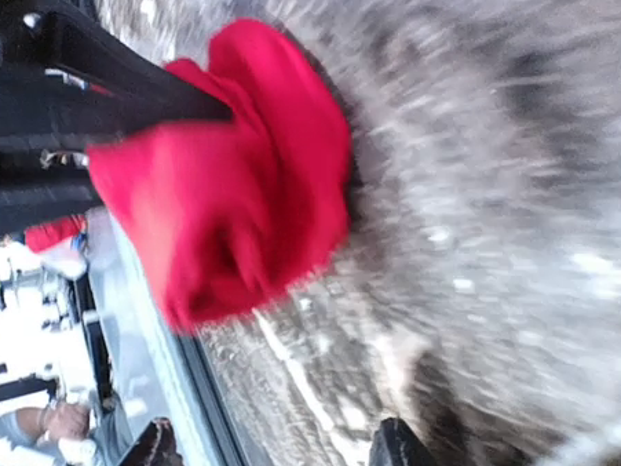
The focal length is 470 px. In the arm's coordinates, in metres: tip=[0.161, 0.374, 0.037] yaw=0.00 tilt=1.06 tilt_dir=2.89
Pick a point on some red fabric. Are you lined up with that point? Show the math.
Red fabric: at (230, 208)
Spot straight below the gripper: (404, 388)
Error right in the image ~ -0.025 m
Error up in the image ~ 0.036 m
Image right, in the arm's axes = (cos(yaw), sin(yaw)) = (cos(0.00), sin(0.00)) = (1.000, 0.000)
Image up, in the arm's axes = (-sin(yaw), cos(yaw)) = (0.000, 1.000)
Move = error right * image right + error up * image up = -0.025 * (1.000, 0.000) + 0.036 * (0.000, 1.000) = (-0.025, 0.036) m
New position = tip + move = (0.161, 0.374) + (-0.025, 0.036) = (0.136, 0.410) m
Distance to move = sqrt((-0.025)**2 + 0.036**2) = 0.044 m
Lined up (within 0.02 m)? 0.044 >= 0.02, so no
